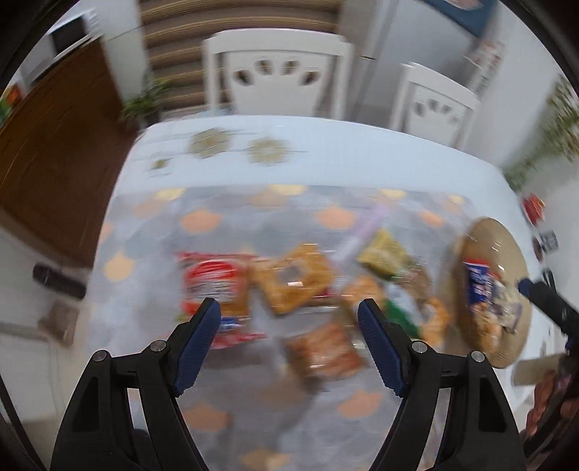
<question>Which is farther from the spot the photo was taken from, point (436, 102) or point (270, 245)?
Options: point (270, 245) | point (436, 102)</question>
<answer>point (436, 102)</answer>
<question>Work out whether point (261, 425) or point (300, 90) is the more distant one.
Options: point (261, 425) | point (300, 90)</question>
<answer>point (300, 90)</answer>
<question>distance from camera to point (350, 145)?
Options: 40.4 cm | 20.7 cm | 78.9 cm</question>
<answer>40.4 cm</answer>
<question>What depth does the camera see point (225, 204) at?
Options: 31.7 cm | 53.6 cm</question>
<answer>31.7 cm</answer>
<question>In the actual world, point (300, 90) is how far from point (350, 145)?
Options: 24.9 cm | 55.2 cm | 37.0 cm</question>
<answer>24.9 cm</answer>
